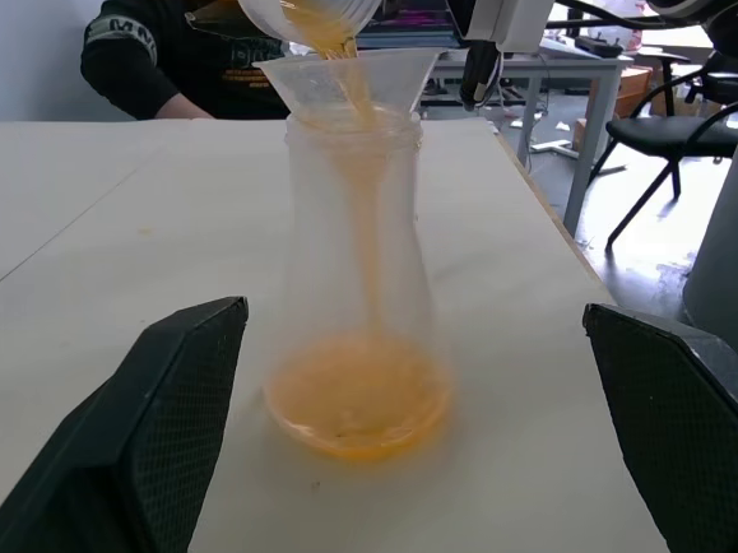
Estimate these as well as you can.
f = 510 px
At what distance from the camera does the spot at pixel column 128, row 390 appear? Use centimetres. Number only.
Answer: 6.4
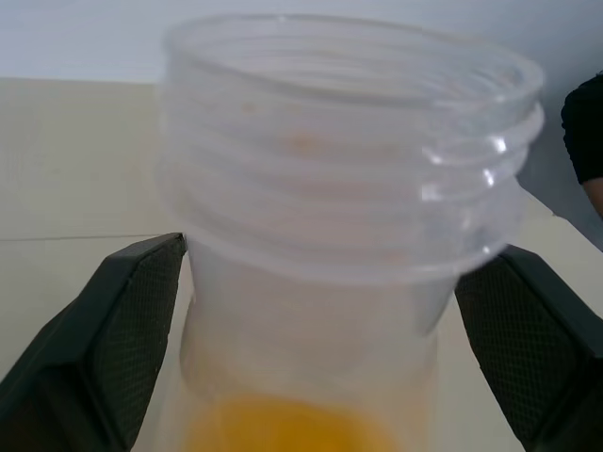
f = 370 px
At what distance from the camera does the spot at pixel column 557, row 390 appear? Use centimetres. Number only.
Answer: 6.2
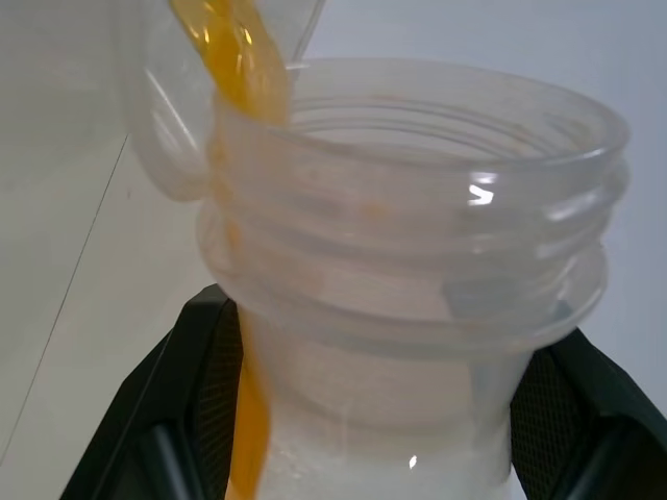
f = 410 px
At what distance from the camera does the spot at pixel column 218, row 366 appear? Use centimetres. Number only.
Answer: 6.9
